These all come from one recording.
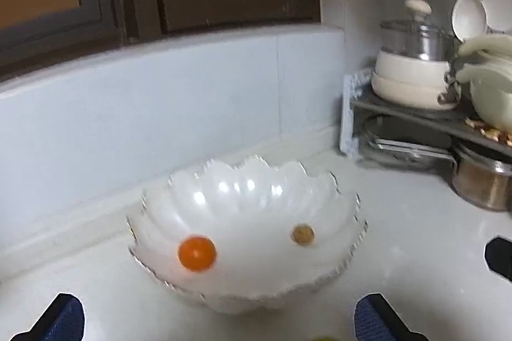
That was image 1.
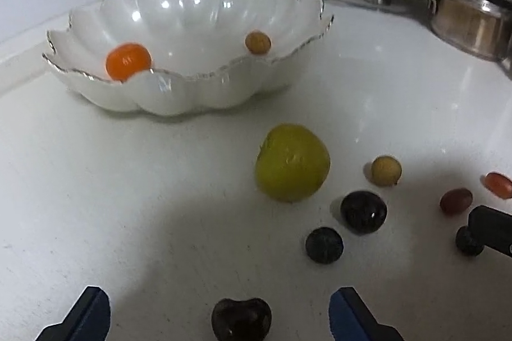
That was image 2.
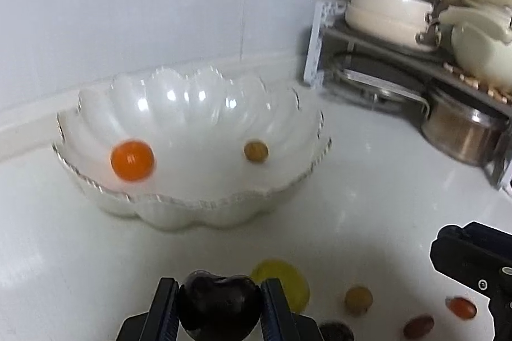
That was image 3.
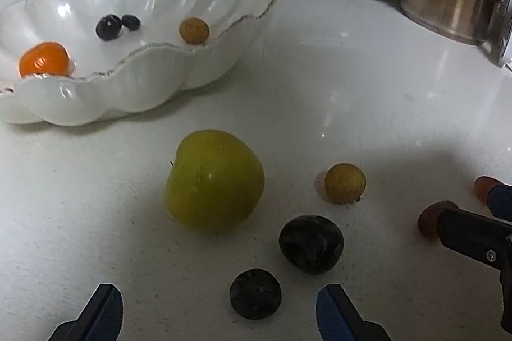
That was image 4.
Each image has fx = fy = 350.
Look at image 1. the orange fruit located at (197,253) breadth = 46 mm.
